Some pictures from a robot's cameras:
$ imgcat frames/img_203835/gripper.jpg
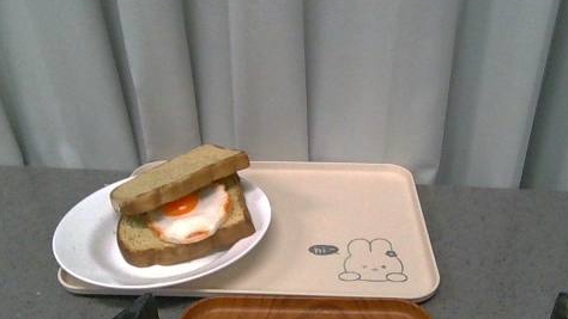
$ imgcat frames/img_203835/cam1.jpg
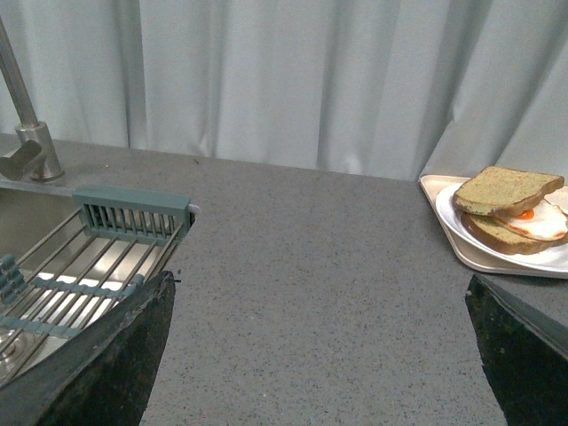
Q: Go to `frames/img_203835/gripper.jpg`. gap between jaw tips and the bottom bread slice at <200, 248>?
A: Straight-line range from the fingertips to the bottom bread slice at <200, 248>: 40.3 cm.
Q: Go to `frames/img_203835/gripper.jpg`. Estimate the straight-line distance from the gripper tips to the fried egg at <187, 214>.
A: From the end effector fingertips to the fried egg at <187, 214> it is 42.2 cm.
